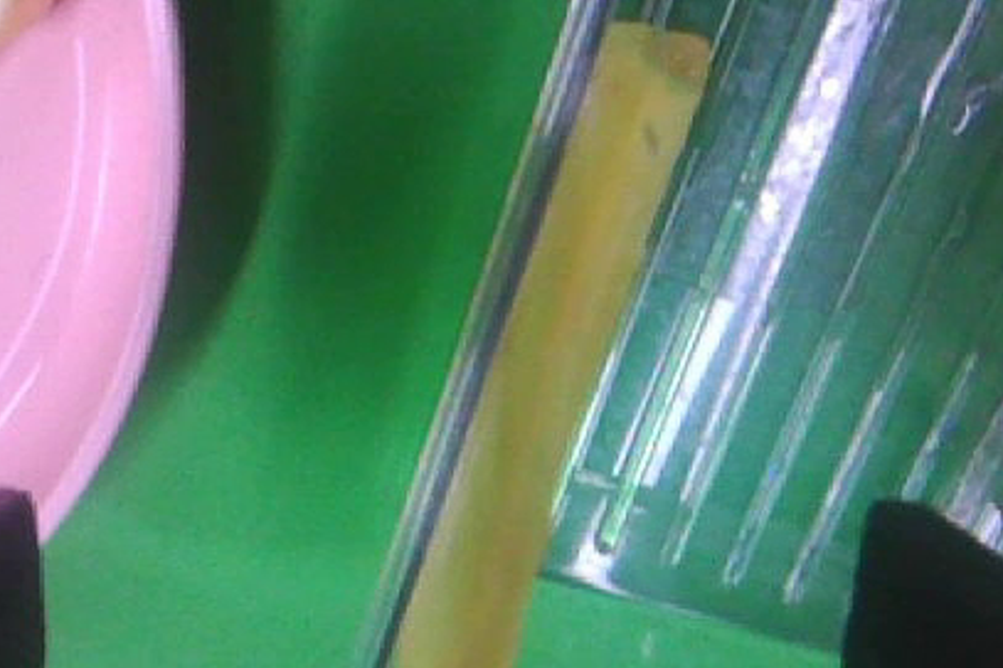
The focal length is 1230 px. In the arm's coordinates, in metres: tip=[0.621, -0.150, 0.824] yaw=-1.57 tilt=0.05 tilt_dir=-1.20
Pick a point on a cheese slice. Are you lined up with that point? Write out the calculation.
Cheese slice: at (531, 464)
Going straight down, the gripper lands at: (455, 590)
Offset right in the picture ~ 0.006 m
Offset up in the picture ~ 0.014 m
Picture right, in the arm's axes = (cos(yaw), sin(yaw)) = (cos(-1.57), sin(-1.57)) = (0.001, -1.000)
Picture up, in the arm's axes = (-sin(yaw), cos(yaw)) = (1.000, 0.001)
Move = offset right * picture right + offset up * picture up = 0.006 * (0.001, -1.000) + 0.014 * (1.000, 0.001) = (0.014, -0.006) m
Goal = tip + move = (0.621, -0.150) + (0.014, -0.006) = (0.635, -0.156) m
Length of the move = sqrt(0.014**2 + (-0.006)**2) = 0.015 m
Lined up (within 0.02 m)? 0.015 < 0.02, so yes
